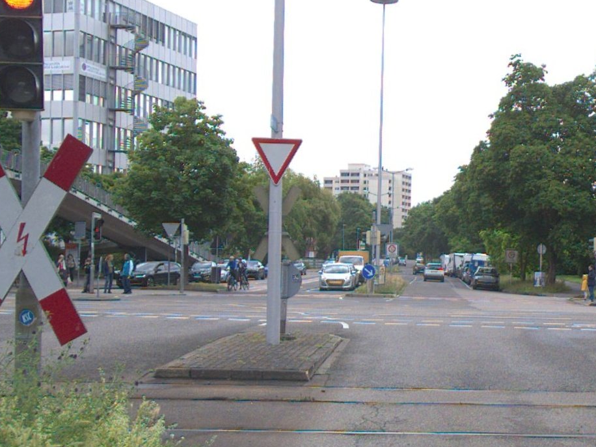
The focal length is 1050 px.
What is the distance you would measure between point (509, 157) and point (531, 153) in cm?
147

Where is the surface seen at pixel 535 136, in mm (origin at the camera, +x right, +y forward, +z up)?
(15158, 66218, 5307)

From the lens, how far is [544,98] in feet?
216

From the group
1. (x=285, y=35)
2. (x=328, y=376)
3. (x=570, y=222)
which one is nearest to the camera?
(x=328, y=376)

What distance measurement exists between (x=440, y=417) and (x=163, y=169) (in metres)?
41.6

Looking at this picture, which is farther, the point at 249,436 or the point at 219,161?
the point at 219,161

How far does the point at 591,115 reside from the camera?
6545 cm

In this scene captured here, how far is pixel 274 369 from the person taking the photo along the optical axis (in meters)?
13.9

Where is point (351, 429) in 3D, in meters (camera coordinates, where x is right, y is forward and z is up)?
(0.50, 9.85, -1.85)

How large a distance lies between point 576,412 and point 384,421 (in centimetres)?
218

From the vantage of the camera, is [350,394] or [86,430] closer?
[86,430]

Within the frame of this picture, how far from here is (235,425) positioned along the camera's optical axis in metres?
9.92

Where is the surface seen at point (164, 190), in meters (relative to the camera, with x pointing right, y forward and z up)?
(-6.39, 51.97, 1.49)

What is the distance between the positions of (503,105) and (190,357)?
179 ft

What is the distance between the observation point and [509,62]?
66839 millimetres

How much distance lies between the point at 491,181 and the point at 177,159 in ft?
88.3

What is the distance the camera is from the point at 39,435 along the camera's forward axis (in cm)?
608

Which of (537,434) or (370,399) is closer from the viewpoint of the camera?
(537,434)

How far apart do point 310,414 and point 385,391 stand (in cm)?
234

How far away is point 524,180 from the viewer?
64375 millimetres

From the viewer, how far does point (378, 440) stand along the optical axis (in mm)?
9182

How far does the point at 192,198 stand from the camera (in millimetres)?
51785

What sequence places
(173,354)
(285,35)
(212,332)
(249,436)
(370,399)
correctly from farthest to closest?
(212,332) > (285,35) > (173,354) > (370,399) > (249,436)
